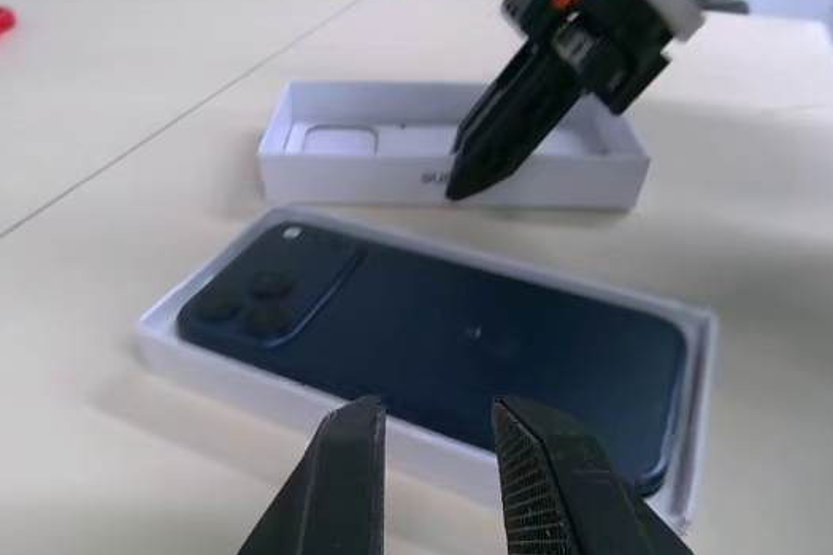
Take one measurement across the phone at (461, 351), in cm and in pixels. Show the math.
True size ≈ 15.1 cm
Endpoints: (213, 280), (677, 413)
Apparent size = √((677 - 213)² + (413 - 280)²) = 483 px
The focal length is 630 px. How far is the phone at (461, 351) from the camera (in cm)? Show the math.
Distance from the camera = focal length × true size / apparent size = 630 × 15.1 / 483 = 19.7 cm
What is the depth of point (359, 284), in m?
0.216
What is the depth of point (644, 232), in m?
0.285
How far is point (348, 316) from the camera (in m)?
0.203
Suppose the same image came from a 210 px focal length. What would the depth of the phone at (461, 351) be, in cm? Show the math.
Distance from the camera = focal length × true size / apparent size = 210 × 15.1 / 483 = 6.6 cm
